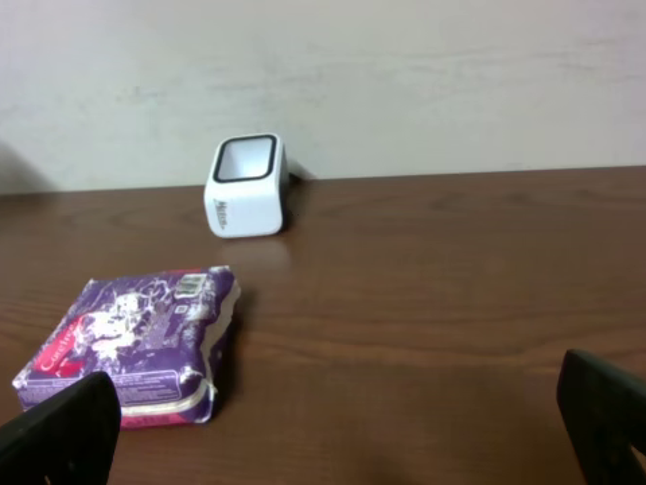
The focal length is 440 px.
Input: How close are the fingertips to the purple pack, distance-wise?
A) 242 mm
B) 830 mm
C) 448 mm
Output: A)
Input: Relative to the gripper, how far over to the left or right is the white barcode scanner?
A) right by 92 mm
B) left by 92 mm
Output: B)
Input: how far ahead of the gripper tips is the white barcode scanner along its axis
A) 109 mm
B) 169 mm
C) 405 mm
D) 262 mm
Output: C)
